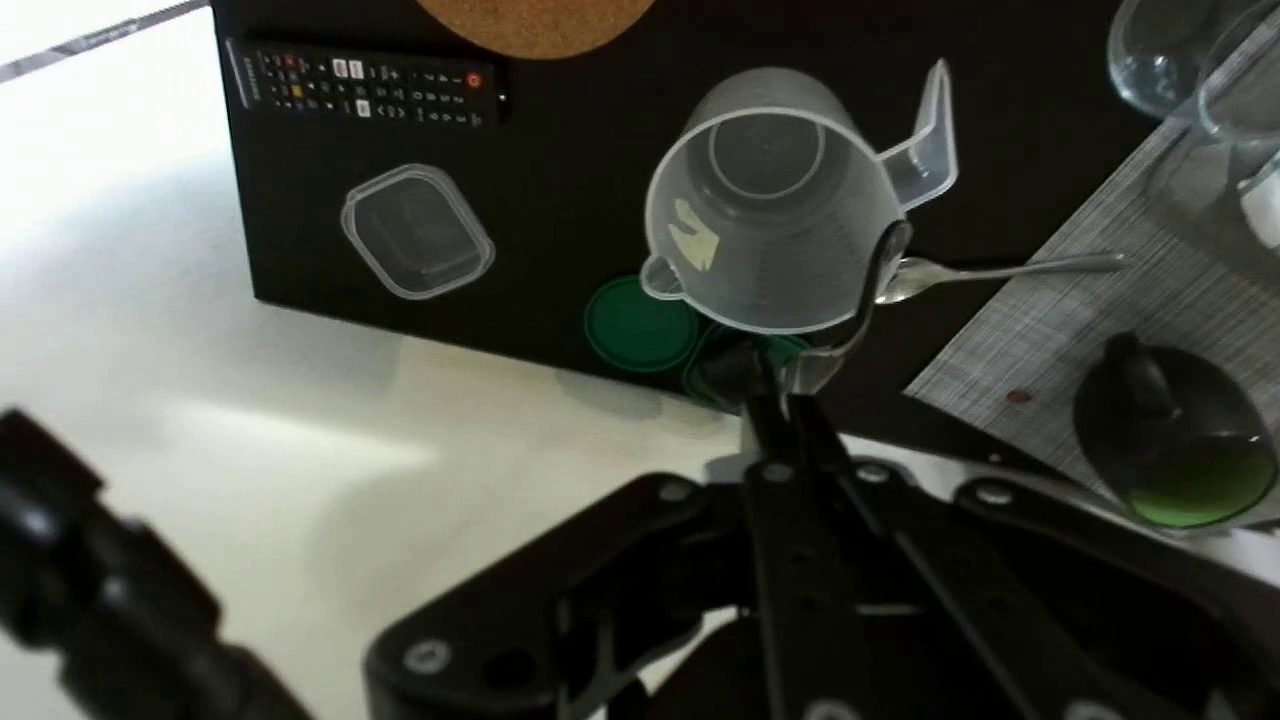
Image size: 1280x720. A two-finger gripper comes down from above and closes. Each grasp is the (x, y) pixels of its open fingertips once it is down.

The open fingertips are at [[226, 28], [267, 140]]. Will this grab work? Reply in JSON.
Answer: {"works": false, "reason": "off_balance"}

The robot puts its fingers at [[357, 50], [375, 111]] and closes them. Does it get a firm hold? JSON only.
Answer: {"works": false, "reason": "too_narrow"}

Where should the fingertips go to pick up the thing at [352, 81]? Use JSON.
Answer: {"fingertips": [[355, 24], [377, 137]]}

